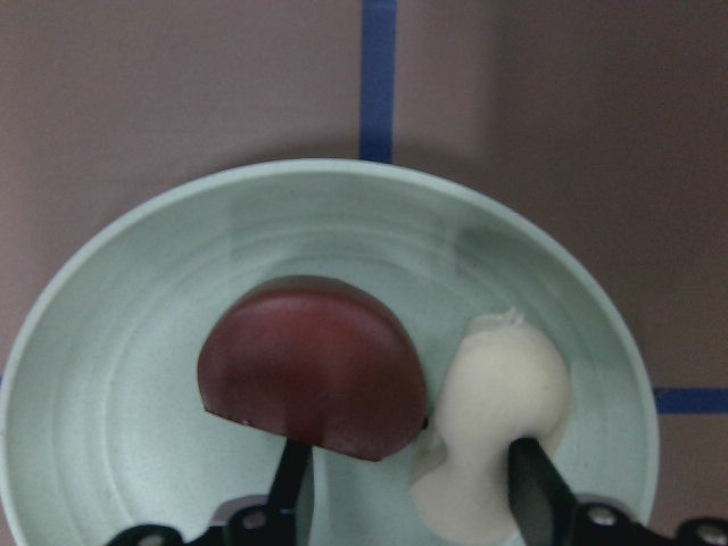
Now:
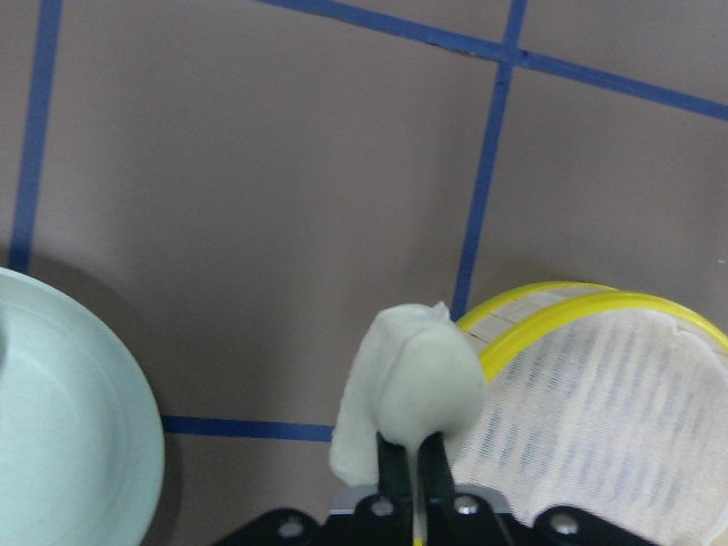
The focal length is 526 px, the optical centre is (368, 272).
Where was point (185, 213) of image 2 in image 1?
[649, 32]
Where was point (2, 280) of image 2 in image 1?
[387, 190]
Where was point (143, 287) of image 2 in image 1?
[576, 180]
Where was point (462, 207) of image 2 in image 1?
out of view
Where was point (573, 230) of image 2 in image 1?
out of view
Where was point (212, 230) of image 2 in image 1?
[694, 59]
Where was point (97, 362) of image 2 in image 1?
[520, 314]
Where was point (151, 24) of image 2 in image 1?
out of view
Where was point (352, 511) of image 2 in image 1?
on the gripper
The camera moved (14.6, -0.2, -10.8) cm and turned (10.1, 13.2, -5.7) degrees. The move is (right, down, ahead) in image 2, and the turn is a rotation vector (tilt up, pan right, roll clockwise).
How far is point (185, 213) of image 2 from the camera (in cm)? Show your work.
Match in image 1: (649, 32)
Lens distortion: small
Corrected for the turn = (649, 32) rotated by (-10.1, -13.2, 5.7) degrees = (512, 171)
Disparity in x = 512 - 185 = 327 px
Pixels from centre = 512 - 368 = 144 px
Depth = (focal length * move right - pixels from centre * move ahead) / disparity = (526 * 14.6 - 144 * (-10.8)) / 327 = (7679.6 - (-1555.2)) / 327 = 9234.8 / 327 = 28.2 cm
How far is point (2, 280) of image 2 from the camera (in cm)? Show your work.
Match in image 1: (387, 190)
Lens distortion: small
Corrected for the turn = (387, 190) rotated by (-10.1, -13.2, 5.7) degrees = (268, 279)
Disparity in x = 268 - 2 = 266 px
Pixels from centre = 268 - 368 = -100 px
Depth = (focal length * move right - pixels from centre * move ahead) / disparity = (526 * 14.6 - (-100) * (-10.8)) / 266 = (7679.6 - 1080) / 266 = 6599.6 / 266 = 24.8 cm
